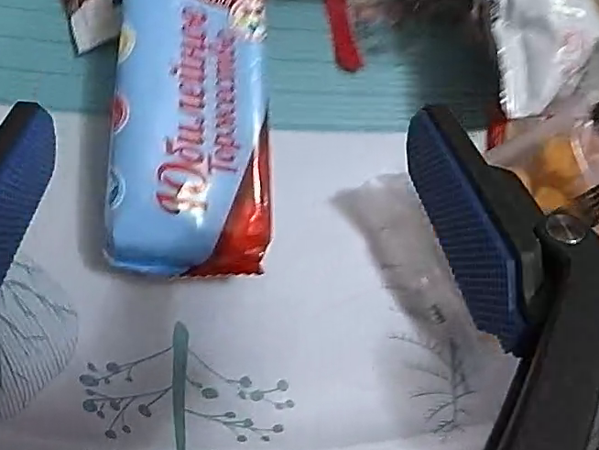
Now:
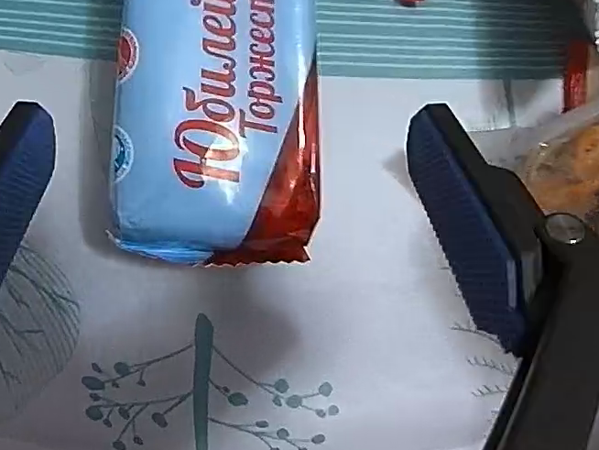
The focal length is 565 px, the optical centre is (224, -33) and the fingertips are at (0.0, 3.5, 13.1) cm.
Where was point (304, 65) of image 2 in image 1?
[258, 120]
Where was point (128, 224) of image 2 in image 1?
[120, 245]
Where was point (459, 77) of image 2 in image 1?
[391, 130]
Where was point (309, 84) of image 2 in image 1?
[262, 135]
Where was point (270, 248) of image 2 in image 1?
[232, 263]
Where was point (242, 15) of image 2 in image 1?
[210, 81]
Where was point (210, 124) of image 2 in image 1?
[184, 166]
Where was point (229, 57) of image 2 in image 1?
[199, 114]
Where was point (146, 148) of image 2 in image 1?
[134, 184]
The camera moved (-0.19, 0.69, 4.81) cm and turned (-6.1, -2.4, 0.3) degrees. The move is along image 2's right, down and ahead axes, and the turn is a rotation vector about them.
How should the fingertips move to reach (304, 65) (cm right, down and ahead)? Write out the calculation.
Same point in image 1: (258, 120)
Lens distortion: small
Without the rotation = (258, 120) rotated by (6.1, 2.4, -0.3) degrees = (281, 57)
Disparity in x = 281 - 304 = -23 px
Pixels from centre = 281 - 224 = 57 px
Depth = (focal length * move right - pixels from centre * move ahead) / disparity = (565 * (-0.19) - 57 * 4.81) / (-23) = (-107.35 - 274.17) / (-23) = -381.52 / (-23) = 16.6 cm
Right of the camera = (x - centre x) * depth / focal length = (304 - 224) * 16.6 / 565 = 2.4 cm
Down from the camera = (y - centre y) * depth / focal length = (65 - (-33)) * 16.6 / 565 = 2.9 cm
From the fingertips = (right, down, depth) - fingertips = (2.4, 2.9, 16.6) - (0.0, 3.5, 13.1) = (2.4, -0.6, 3.5) cm
Is that point where the fingertips would close? no
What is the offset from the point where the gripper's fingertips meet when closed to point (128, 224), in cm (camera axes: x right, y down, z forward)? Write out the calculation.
Same point in image 1: (120, 245)
Lens distortion: too large to triangulate
Depth ≈ 14.2 cm
Right of the camera ≈ -2.6 cm
Down from the camera ≈ 7.0 cm
From the fingertips = (right, down, depth) - fingertips = (-2.6, 7.0, 14.2) - (0.0, 3.5, 13.1) = (-2.6, 3.5, 1.1) cm
Is that point where the fingertips would close? no
